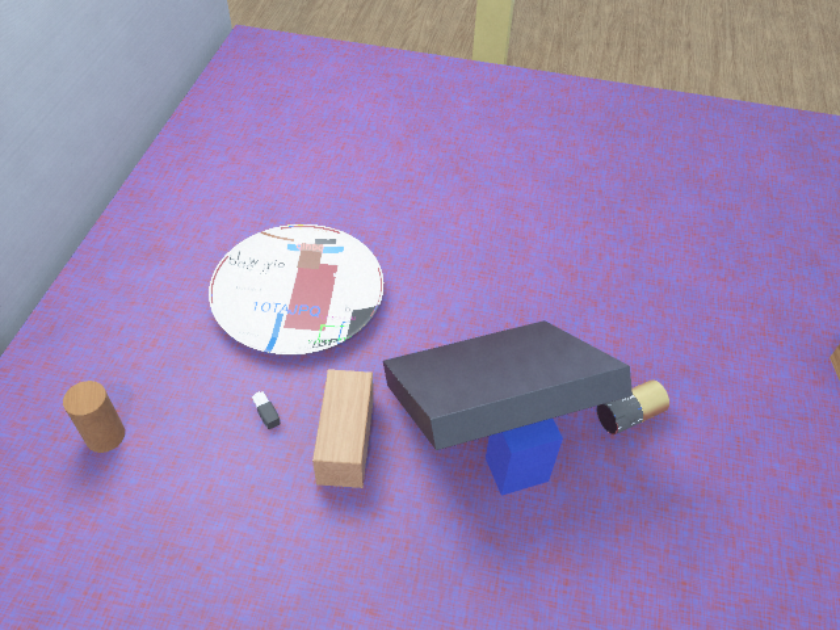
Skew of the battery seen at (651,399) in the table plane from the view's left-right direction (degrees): 27
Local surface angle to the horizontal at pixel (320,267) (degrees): 0
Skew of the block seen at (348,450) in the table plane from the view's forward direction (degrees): 2
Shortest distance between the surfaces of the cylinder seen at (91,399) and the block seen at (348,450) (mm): 186
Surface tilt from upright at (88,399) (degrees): 90
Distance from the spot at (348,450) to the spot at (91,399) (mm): 229
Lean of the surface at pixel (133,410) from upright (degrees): 90
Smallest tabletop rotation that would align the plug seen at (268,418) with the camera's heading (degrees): 33
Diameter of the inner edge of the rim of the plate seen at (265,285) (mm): 182
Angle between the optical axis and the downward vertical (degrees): 39
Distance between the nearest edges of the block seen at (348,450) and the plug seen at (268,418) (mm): 43
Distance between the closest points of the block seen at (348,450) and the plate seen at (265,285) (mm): 44
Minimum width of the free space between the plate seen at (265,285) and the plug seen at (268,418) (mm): 42
